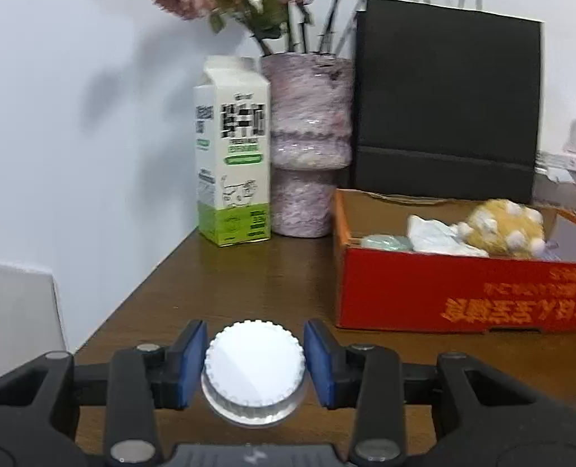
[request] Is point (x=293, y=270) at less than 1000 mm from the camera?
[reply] yes
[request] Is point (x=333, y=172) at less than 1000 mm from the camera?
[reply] yes
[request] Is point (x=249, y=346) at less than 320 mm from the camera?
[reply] yes
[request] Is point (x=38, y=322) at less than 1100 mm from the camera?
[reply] yes
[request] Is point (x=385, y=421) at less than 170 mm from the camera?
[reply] yes
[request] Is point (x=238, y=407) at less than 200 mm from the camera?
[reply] yes
